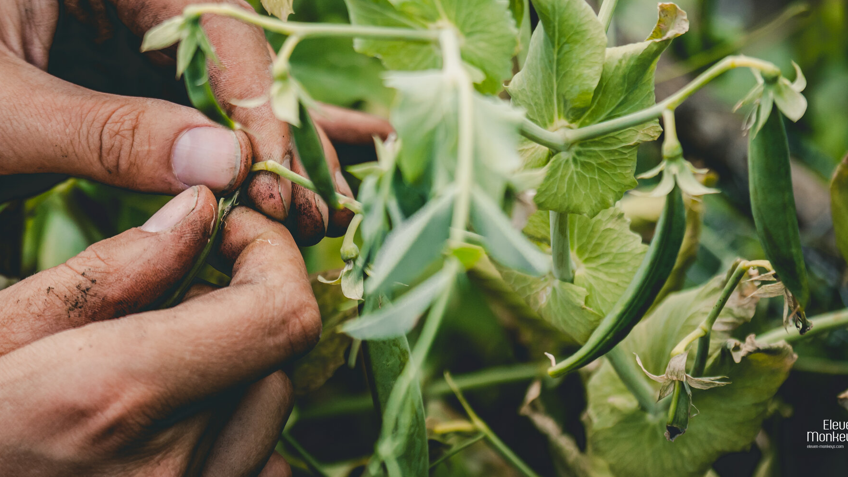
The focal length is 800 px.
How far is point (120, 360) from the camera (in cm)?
18.4
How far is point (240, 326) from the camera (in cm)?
19.1
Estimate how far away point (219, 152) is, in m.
0.22
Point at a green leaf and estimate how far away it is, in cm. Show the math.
Pixel: (611, 100)
Edges: (568, 210), (673, 5)
Span in the image = sqrt((673 - 568)**2 + (210 - 5)**2) = 230 px
Actual span ~ 5.3 cm
Depth = focal length * actual span / span in the image = 800 * 5.3 / 230 = 18.4 cm
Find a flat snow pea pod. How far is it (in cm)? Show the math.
Pixel: (777, 207)
Edges: (763, 125), (801, 327)
Span in the image = sqrt((801 - 763)**2 + (327 - 125)**2) = 206 px
Actual span ~ 4.2 cm
Depth = focal length * actual span / span in the image = 800 * 4.2 / 206 = 16.3 cm
